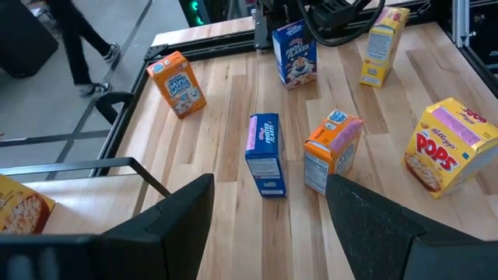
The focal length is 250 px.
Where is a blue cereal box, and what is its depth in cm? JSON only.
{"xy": [265, 152], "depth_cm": 31.2}
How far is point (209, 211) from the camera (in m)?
0.096
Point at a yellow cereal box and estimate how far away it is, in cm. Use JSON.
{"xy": [452, 148], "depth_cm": 28.8}
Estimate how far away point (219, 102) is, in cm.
57.5
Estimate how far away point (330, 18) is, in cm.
36.3
